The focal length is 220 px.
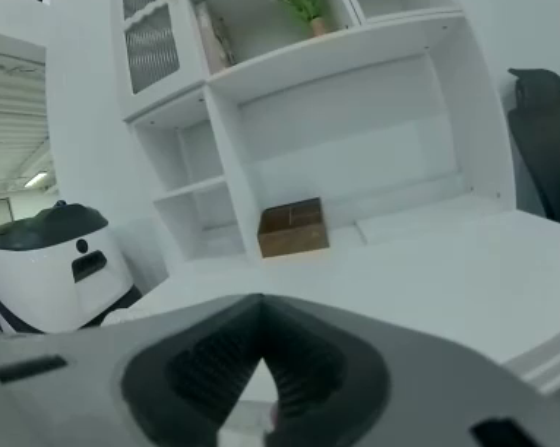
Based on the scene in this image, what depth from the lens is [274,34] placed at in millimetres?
557

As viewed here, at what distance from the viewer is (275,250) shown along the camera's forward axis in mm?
605

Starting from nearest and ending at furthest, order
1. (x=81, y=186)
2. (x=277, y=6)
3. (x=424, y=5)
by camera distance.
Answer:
(x=424, y=5)
(x=277, y=6)
(x=81, y=186)

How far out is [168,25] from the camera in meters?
0.412

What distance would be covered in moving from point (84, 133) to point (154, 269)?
79.2 cm

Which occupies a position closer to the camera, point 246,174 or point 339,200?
point 246,174

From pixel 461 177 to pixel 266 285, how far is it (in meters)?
0.688

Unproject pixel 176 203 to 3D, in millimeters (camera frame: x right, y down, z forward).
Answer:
(-342, -59, 683)

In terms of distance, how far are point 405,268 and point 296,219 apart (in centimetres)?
31.7

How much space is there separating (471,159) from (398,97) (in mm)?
300

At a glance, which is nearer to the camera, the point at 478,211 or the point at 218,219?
the point at 478,211

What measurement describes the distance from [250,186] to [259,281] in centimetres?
28.2

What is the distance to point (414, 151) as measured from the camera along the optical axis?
62.7 centimetres

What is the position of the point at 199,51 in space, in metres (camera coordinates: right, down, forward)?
(-0.204, -0.427, 0.433)

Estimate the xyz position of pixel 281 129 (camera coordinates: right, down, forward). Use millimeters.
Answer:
(6, -309, 681)

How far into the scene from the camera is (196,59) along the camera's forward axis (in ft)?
1.409

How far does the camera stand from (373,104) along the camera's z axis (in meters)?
0.608

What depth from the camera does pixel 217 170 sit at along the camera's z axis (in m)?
0.753

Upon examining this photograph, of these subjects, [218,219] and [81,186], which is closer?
[218,219]

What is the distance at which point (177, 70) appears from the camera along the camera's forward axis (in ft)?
1.458

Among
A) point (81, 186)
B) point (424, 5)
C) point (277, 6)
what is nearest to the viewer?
point (424, 5)

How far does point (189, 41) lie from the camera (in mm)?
418

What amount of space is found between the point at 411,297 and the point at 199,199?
0.735 m
